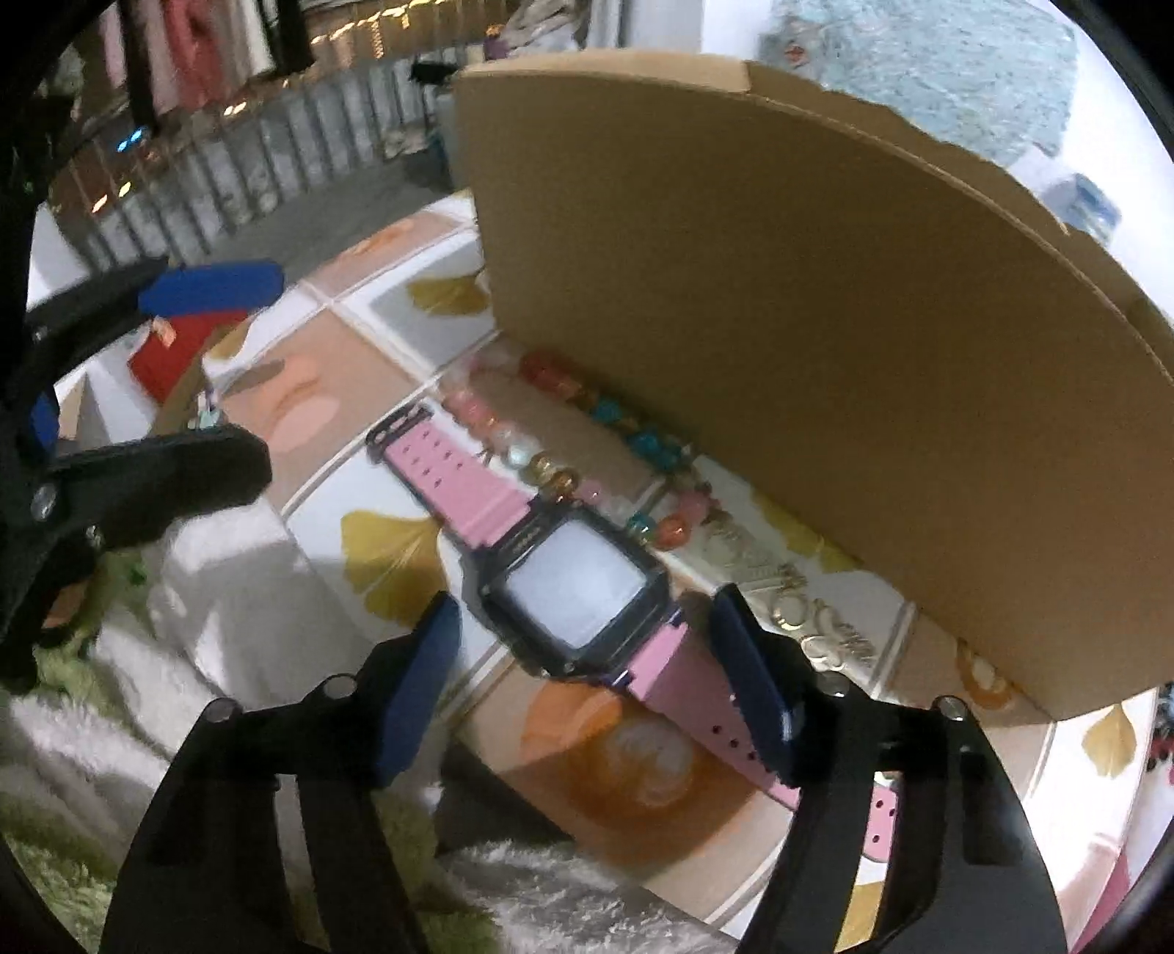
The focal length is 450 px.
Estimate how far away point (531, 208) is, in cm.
11.1
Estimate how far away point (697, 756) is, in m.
0.089
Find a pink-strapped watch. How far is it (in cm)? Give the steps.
Position in the image: (569, 591)
Edge pixels: (542, 673), (638, 545)
Apparent size = √((638 − 542)² + (673 − 545)²) = 160 px
Physical size ≈ 3.9 cm
Distance = focal length × physical size ÷ apparent size = 450 × 3.9 ÷ 160 = 11.0 cm
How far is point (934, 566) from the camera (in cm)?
9.6
